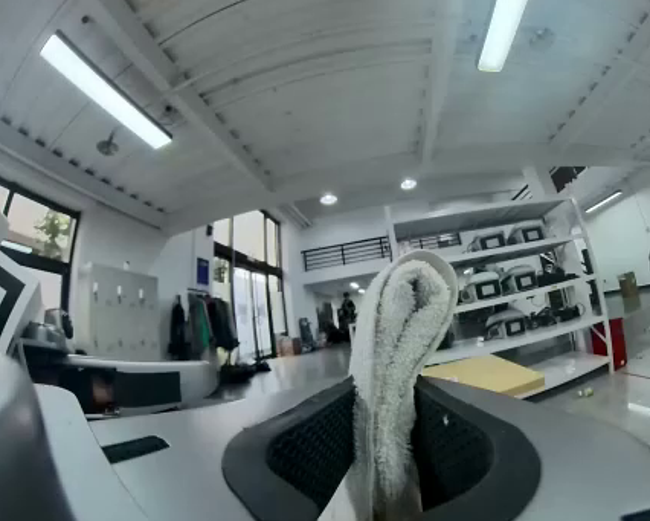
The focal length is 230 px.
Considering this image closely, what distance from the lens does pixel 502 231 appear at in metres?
1.695

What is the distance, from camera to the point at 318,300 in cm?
865.3

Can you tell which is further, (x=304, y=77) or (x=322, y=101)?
(x=322, y=101)

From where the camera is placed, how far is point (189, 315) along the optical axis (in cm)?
326.4

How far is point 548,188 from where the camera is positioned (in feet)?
6.244

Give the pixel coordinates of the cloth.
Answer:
(395,365)

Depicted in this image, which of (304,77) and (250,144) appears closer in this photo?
(304,77)

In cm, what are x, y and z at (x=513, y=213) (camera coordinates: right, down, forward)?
(183.9, -49.9, 178.3)

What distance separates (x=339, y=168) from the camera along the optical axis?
2705 mm

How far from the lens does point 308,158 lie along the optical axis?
8.422ft

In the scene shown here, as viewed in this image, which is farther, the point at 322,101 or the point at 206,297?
the point at 206,297

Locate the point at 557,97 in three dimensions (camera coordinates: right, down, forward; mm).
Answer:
(2258, -1783, 1310)

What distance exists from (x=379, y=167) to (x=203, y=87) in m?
1.922

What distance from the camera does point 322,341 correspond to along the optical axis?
7.809 meters

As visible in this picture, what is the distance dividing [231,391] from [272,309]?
3.747m

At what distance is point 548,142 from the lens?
1971 millimetres

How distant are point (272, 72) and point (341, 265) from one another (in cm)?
703.4

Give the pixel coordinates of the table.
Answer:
(493, 375)

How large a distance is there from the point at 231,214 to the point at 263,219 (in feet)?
13.757
